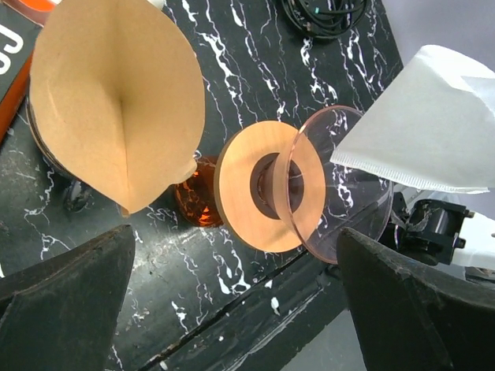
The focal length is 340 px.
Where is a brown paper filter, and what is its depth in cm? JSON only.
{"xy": [117, 86], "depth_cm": 25.2}
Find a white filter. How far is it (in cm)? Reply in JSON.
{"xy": [428, 141], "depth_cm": 19.3}
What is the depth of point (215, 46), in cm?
44.9
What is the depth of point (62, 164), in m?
0.179
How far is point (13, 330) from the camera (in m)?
0.071
